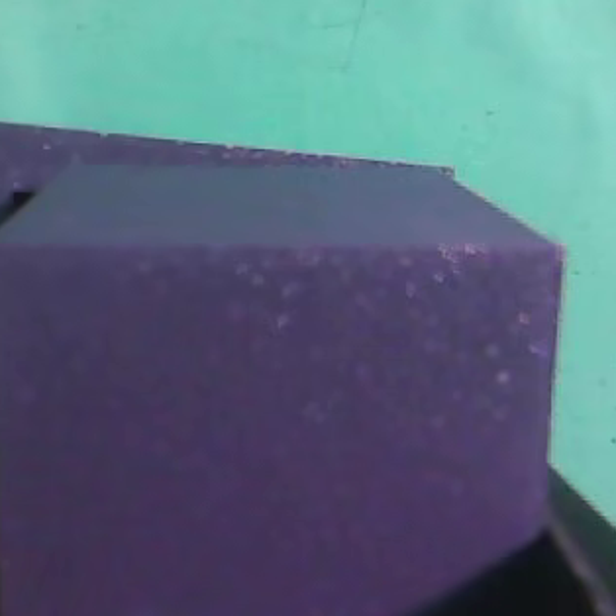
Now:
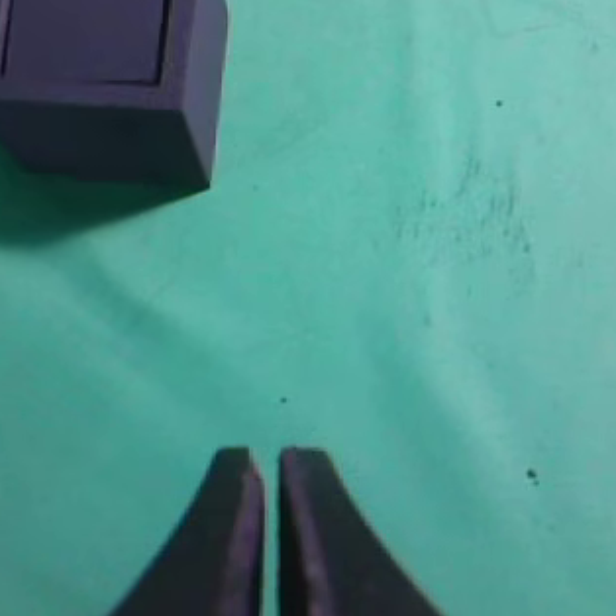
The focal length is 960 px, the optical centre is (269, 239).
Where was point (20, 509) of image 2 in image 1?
out of view
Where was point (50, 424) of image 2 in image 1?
out of view
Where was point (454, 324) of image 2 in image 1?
out of view
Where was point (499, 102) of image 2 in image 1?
out of view
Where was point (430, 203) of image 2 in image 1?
out of view
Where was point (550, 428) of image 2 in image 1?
out of view
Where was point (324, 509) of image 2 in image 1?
on the gripper
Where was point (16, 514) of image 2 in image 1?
out of view
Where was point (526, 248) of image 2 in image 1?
out of view
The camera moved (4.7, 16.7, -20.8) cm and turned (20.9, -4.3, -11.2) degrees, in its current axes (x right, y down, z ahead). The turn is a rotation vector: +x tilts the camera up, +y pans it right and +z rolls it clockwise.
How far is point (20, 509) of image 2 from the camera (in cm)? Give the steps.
Same point in image 1: out of view, so can't triangulate
Depth ≈ 37.3 cm
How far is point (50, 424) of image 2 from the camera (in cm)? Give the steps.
Same point in image 1: out of view, so can't triangulate
Depth ≈ 38.2 cm
